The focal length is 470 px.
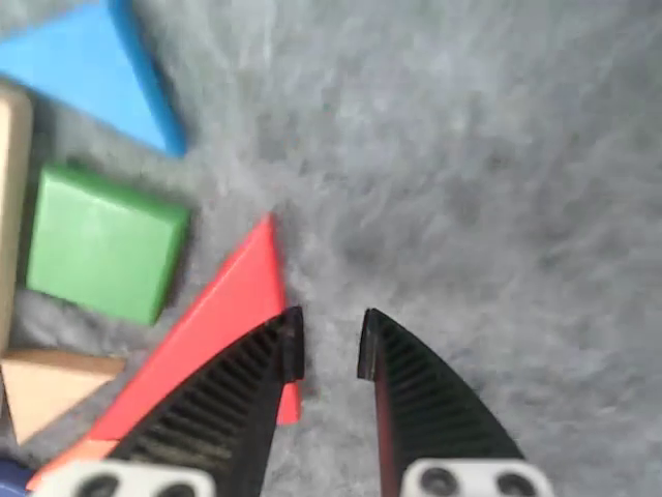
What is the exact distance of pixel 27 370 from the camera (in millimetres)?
141

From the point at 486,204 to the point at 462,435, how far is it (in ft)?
0.206

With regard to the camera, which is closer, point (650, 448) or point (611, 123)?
point (611, 123)

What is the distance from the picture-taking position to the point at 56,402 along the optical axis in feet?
0.477

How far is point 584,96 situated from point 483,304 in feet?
0.198

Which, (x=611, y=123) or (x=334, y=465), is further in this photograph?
(x=334, y=465)

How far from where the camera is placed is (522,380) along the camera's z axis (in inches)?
5.83

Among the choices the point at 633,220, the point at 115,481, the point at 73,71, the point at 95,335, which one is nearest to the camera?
the point at 115,481

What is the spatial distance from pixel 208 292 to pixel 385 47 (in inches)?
3.07

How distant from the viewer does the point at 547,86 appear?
0.111 meters

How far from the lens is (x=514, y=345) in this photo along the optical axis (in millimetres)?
143

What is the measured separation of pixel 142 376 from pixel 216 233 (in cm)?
5.1

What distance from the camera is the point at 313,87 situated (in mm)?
113

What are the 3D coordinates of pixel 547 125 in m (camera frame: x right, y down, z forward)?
(0.054, -0.029, 0.115)

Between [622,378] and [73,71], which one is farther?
[622,378]

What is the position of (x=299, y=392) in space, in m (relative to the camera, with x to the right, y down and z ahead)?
(-0.009, 0.048, 0.151)

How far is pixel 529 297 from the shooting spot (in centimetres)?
13.6

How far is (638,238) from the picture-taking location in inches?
5.00

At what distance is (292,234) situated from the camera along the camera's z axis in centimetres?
13.0

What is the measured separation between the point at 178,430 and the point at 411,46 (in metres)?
0.094

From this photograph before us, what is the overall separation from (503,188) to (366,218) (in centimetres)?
3.6

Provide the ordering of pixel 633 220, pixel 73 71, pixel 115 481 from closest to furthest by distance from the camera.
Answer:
pixel 115 481, pixel 73 71, pixel 633 220

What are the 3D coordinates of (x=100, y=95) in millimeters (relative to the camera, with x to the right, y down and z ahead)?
(-51, -33, 107)
